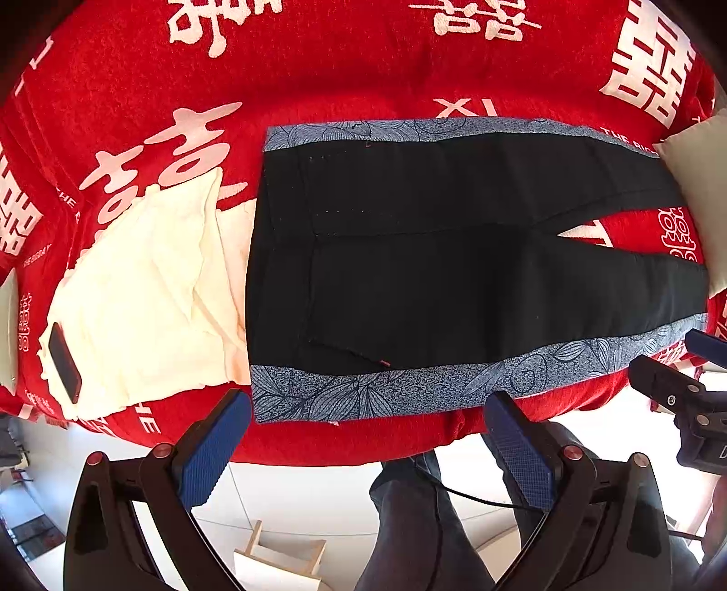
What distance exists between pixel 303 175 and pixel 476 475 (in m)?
0.952

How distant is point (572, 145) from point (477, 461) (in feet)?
2.903

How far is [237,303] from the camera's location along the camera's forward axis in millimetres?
281

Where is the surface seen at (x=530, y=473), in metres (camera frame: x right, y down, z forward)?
(0.052, 0.052, 0.066)

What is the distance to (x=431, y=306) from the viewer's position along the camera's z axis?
0.265 m

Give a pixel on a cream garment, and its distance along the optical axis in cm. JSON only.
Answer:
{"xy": [146, 291], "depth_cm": 28.5}

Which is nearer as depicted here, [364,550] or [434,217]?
[434,217]

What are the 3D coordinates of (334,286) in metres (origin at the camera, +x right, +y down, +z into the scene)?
(-0.030, -0.023, 0.271)

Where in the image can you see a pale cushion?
(700, 182)

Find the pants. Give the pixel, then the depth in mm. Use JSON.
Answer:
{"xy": [432, 273], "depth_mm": 271}

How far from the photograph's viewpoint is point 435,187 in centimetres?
29.2

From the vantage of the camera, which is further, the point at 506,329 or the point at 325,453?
the point at 325,453

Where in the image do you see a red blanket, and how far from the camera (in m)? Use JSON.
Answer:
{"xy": [364, 68], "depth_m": 0.293}

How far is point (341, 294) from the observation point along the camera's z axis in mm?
269

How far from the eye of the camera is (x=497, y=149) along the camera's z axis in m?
0.295

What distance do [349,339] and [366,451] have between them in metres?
0.143

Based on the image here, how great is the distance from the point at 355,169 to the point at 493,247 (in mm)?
175

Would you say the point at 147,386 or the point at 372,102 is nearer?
the point at 147,386

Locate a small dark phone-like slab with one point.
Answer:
(65, 364)

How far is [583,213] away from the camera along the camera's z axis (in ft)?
0.893

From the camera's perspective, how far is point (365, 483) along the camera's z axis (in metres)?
0.749

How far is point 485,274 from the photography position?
0.858ft
